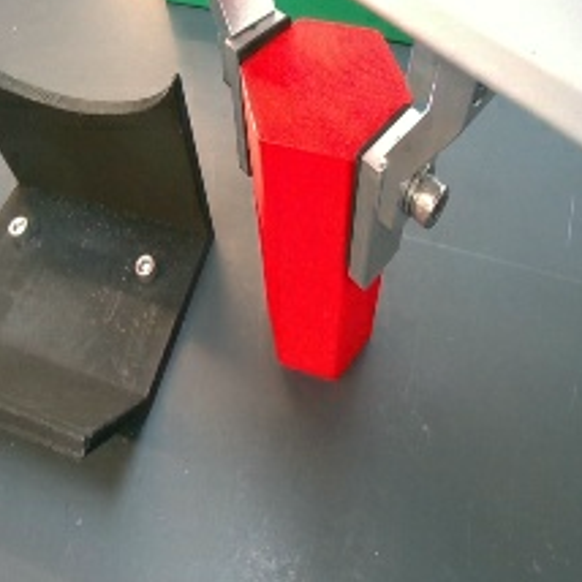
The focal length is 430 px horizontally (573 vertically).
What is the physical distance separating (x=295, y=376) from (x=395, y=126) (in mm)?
104

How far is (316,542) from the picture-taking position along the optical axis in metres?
0.163

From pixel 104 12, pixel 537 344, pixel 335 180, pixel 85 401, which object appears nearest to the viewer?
pixel 335 180

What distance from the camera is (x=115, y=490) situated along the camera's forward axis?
17.4 centimetres

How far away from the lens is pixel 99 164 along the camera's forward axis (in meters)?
0.209

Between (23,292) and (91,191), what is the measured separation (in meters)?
0.051

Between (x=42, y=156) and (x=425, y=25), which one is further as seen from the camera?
(x=42, y=156)

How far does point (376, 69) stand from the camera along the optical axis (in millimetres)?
124

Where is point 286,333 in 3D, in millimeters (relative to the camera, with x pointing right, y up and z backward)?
(-2, -12, -168)

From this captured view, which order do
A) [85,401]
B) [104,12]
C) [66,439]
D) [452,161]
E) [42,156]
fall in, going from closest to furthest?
[66,439]
[85,401]
[42,156]
[452,161]
[104,12]

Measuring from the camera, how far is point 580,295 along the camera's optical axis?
204 mm

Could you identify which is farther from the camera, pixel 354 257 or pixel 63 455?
pixel 63 455

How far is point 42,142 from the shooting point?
211mm

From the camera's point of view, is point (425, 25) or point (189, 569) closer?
point (425, 25)

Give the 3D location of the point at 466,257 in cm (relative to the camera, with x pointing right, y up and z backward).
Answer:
(9.0, 1.3, -21.6)

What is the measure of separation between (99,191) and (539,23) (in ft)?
0.702

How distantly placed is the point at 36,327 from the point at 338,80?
0.166 metres

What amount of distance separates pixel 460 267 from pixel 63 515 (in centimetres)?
19.8

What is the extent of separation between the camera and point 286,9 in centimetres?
30.5

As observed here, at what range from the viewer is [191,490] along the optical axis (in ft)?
0.568

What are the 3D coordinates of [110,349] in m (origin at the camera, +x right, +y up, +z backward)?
(-0.083, -0.020, -0.194)

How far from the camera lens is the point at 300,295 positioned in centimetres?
15.0

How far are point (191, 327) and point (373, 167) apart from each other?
12.6 centimetres
